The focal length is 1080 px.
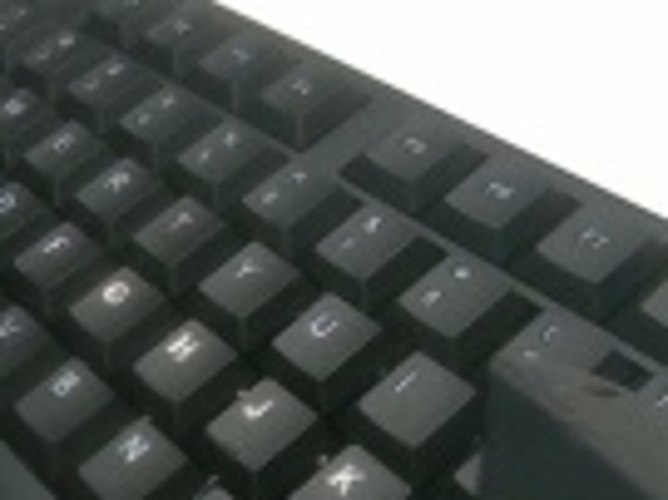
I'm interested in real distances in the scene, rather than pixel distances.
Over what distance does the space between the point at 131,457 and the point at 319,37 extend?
0.452ft

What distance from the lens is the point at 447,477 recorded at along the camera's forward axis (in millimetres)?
161

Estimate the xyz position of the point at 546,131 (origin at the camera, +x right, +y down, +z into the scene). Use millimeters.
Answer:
(42, -24, 241)

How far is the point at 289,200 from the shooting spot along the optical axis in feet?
0.66

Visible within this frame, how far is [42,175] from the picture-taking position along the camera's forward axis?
0.22 meters

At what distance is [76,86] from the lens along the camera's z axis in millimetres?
232

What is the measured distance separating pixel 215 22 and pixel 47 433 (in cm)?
11.0

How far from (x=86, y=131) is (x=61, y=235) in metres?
0.03

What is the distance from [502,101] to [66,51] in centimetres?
9.6

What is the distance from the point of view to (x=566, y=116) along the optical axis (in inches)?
9.60

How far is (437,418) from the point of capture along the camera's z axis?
0.17 meters

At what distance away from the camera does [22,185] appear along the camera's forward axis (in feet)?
0.72

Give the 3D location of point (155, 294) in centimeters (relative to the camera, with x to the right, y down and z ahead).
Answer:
(-3.2, 0.8, 18.9)

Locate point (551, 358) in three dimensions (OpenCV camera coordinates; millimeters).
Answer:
(32, 17, 172)

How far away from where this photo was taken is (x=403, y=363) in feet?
0.57

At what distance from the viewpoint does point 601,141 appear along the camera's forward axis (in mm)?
238

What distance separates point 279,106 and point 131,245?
0.139ft
